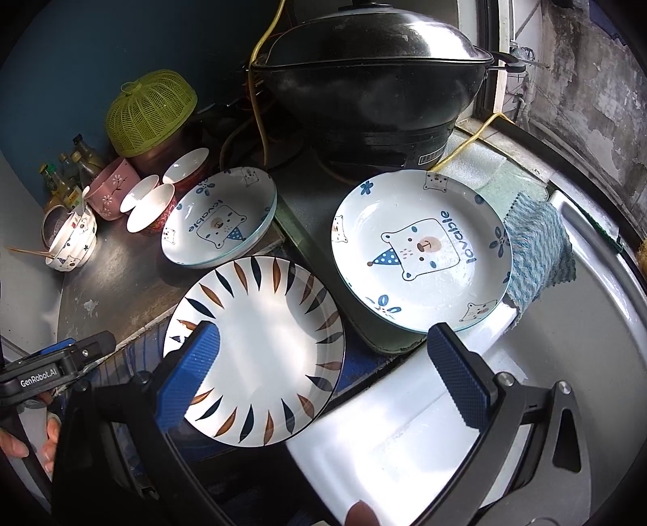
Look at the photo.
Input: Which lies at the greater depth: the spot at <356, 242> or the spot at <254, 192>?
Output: The spot at <254, 192>.
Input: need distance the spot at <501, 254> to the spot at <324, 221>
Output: About 200 millimetres.
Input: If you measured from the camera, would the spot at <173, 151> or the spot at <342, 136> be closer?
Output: The spot at <342, 136>.
